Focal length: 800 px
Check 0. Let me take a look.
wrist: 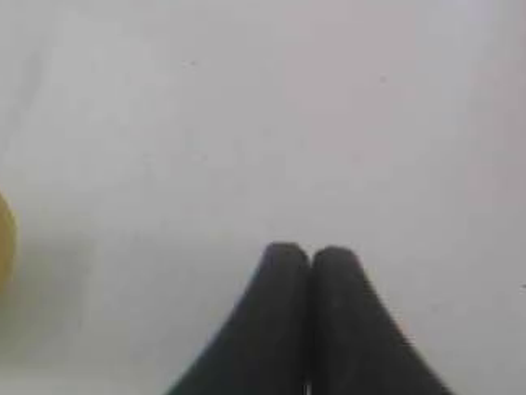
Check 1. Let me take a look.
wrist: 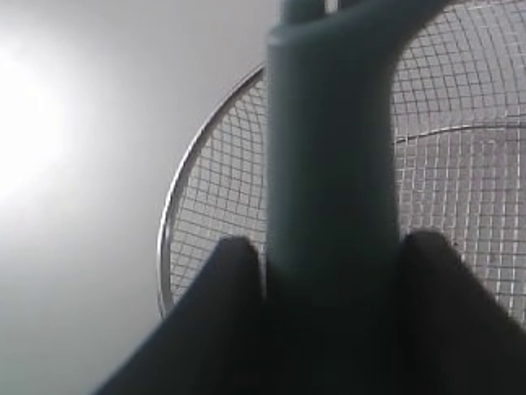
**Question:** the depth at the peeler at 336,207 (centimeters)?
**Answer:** ~10.3 cm

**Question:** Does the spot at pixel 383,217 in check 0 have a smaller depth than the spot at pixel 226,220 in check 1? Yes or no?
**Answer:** yes

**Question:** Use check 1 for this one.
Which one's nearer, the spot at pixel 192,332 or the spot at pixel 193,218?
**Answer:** the spot at pixel 192,332

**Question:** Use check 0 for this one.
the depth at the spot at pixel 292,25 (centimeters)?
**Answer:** ~45.4 cm

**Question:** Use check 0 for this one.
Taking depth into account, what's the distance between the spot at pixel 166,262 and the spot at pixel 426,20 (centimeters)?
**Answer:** ~23.8 cm

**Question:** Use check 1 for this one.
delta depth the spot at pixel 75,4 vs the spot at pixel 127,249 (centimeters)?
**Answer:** ~15.6 cm

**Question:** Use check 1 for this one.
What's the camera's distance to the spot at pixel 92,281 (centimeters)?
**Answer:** ~53.6 cm

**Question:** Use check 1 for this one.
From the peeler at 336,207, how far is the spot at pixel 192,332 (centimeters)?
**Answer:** ~2.6 cm

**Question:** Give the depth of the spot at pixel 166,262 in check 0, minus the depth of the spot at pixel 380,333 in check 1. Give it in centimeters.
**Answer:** 21.8 cm

